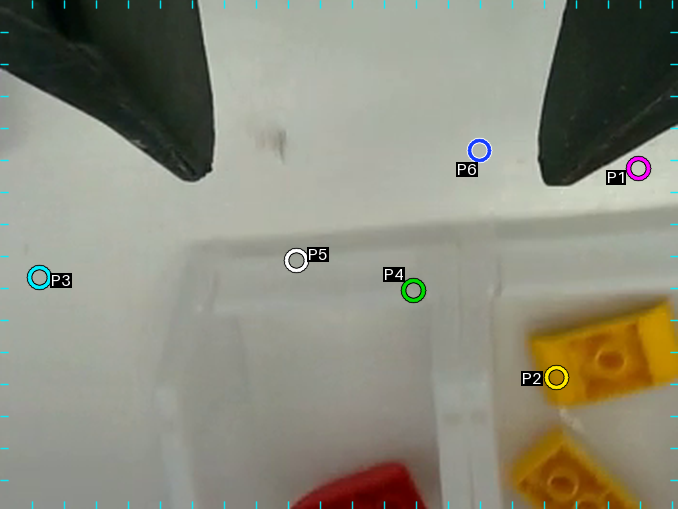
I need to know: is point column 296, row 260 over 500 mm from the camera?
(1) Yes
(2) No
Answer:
(2)
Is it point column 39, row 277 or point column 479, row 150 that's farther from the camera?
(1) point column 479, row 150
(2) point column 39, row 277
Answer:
(2)
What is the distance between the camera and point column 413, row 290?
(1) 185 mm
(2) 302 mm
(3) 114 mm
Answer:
(2)
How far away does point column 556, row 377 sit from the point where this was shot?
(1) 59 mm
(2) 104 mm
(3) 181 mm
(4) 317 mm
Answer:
(4)
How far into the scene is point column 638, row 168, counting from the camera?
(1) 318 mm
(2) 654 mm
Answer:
(1)
